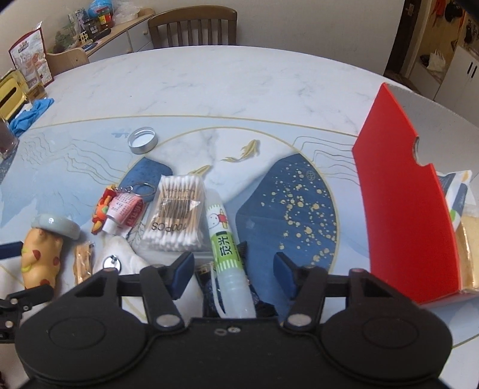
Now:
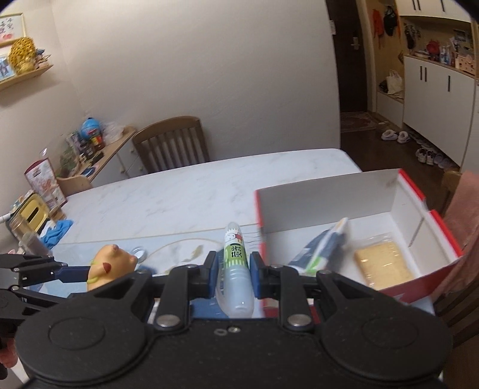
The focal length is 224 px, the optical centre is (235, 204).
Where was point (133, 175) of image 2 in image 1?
hidden
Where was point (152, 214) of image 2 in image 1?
[170, 88]
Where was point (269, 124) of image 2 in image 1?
[312, 42]
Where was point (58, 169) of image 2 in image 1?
[52, 45]
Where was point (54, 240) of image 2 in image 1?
[25, 125]
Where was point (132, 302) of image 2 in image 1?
on the gripper
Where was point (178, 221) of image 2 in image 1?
[213, 101]
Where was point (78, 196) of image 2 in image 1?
[69, 74]
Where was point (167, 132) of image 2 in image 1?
[192, 20]
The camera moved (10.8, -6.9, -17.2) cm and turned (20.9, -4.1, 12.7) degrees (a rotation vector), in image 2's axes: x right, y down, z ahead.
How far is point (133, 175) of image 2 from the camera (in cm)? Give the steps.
Match in image 1: hidden, so can't triangulate
Depth ≈ 122.3 cm
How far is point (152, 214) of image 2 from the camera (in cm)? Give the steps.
Match in image 1: (170, 88)
Lens distortion: too large to triangulate
Depth ≈ 57.8 cm
